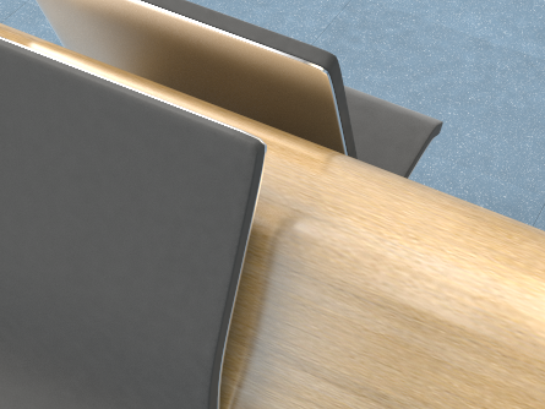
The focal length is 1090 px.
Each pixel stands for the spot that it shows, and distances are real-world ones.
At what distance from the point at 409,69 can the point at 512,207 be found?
1.76ft

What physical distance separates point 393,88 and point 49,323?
149 centimetres

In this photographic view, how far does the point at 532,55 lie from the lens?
2.89 m

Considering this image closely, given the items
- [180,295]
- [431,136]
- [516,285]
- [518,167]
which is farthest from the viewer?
[518,167]

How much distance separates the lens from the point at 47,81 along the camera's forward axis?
137 cm

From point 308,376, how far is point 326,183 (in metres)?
0.26

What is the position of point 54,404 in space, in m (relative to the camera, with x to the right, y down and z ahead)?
(-0.32, 0.29, 1.59)

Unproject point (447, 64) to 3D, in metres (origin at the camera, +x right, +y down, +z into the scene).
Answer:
(0.46, -0.37, 2.86)

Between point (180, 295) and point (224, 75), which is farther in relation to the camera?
point (224, 75)

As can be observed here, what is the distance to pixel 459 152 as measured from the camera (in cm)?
261

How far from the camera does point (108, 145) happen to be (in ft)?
4.45

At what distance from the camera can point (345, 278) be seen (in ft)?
4.41

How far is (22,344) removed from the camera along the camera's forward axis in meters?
1.57

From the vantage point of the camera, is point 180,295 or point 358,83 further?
point 358,83

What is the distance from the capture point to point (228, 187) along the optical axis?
4.26 feet

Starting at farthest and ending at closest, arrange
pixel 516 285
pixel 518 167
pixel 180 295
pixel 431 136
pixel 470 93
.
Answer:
pixel 470 93 → pixel 518 167 → pixel 431 136 → pixel 180 295 → pixel 516 285

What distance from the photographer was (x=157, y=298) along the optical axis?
1394 millimetres

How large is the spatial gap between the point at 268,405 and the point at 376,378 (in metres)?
0.17

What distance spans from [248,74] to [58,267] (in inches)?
14.4

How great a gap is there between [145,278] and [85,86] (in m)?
0.25

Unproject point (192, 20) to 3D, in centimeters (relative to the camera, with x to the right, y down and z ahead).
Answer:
(-10, -24, 145)

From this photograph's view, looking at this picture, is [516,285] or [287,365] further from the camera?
[287,365]

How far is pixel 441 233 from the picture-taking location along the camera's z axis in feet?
4.34
